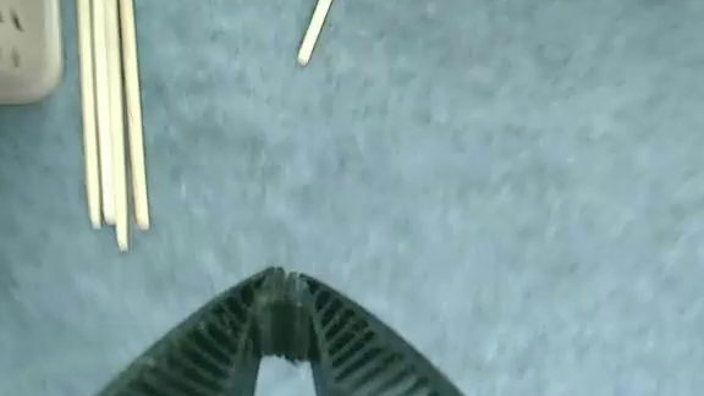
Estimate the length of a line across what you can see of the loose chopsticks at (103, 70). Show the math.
Actual size ≈ 2.6 cm
Endpoints: (80, 72), (137, 68)
Apparent size = √((137 - 80)² + (72 - 68)²) = 57 px
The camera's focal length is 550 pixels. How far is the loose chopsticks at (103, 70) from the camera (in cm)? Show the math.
Depth = focal length × actual size / apparent size = 550 × 2.6 / 57 = 25.1 cm
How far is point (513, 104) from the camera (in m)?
0.265
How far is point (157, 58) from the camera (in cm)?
25.7
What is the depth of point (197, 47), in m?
0.258
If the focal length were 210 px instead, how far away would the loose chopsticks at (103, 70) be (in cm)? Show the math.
Depth = focal length × actual size / apparent size = 210 × 2.6 / 57 = 9.6 cm
